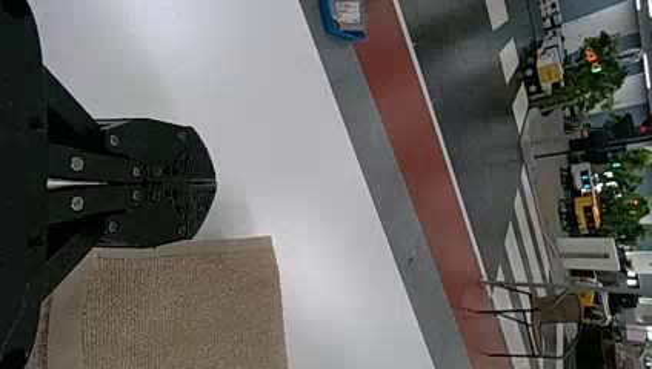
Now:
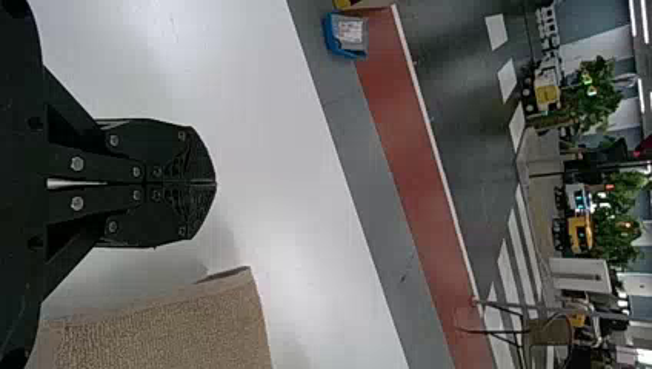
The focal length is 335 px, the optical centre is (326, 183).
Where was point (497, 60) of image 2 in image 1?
[498, 40]
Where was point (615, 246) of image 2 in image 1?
[623, 225]
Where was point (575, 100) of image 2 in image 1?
[580, 78]
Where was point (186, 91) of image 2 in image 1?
[184, 36]
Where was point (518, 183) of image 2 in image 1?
[524, 164]
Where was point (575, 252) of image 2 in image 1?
[583, 232]
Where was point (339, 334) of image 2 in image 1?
[349, 291]
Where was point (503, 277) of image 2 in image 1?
[510, 259]
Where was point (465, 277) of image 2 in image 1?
[472, 258]
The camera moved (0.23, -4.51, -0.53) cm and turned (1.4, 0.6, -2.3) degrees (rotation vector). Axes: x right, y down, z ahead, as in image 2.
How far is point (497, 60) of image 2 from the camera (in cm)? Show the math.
In image 1: (498, 40)
Lens distortion: small
With the camera's turn undone = (498, 40) rotated by (-1.4, -0.6, 2.3) degrees = (497, 57)
Parallax in y = 57 - 60 = -3 px, too small to triangulate
Estimated depth ≈ 609.5 cm
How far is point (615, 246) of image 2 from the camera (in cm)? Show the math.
In image 1: (623, 225)
Lens distortion: small
With the camera's turn undone = (623, 225) rotated by (-1.4, -0.6, 2.3) degrees = (616, 245)
Parallax in x = 616 - 615 = 1 px, too small to triangulate
Estimated depth ≈ 831.0 cm
